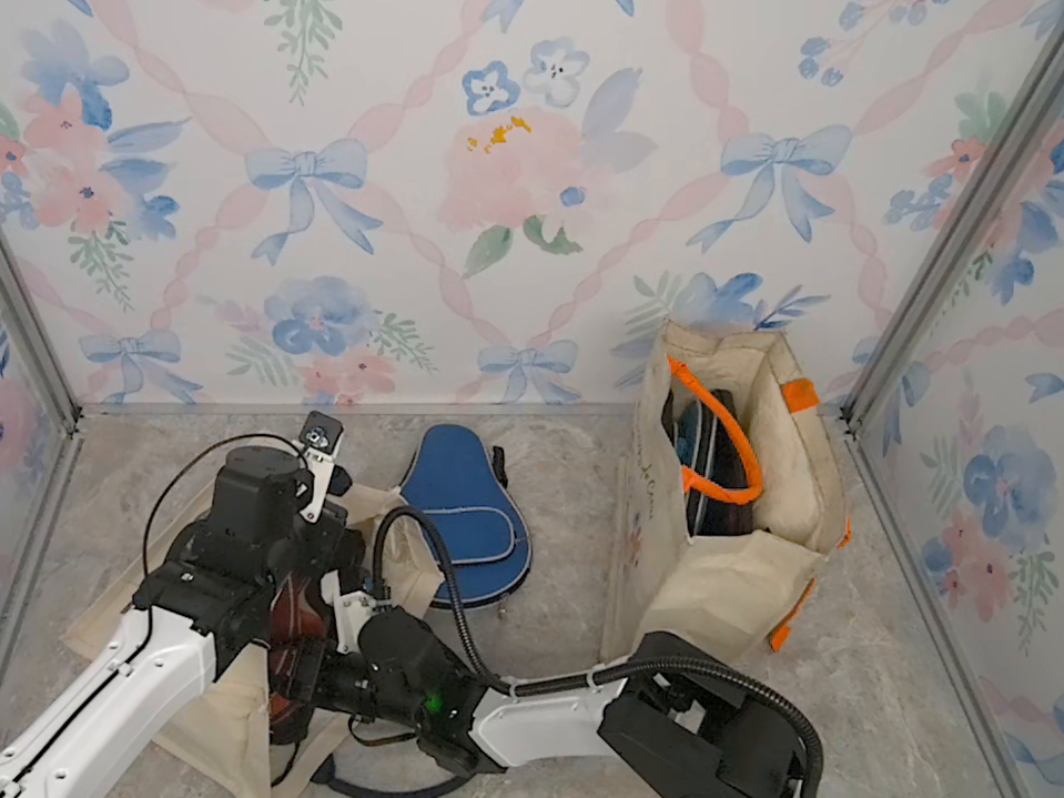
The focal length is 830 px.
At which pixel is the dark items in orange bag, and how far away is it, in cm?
(706, 447), 93.2 cm
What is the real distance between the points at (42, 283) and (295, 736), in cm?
67.8
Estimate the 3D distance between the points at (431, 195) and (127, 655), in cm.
70.1
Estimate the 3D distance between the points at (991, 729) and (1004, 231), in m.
0.586
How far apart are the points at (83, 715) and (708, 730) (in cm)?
40.9
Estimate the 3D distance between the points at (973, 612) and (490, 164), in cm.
80.3
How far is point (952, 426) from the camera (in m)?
1.057
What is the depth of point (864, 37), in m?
0.865
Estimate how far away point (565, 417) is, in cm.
122.7
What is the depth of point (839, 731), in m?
0.926
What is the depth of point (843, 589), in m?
1.038
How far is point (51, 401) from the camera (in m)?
1.214
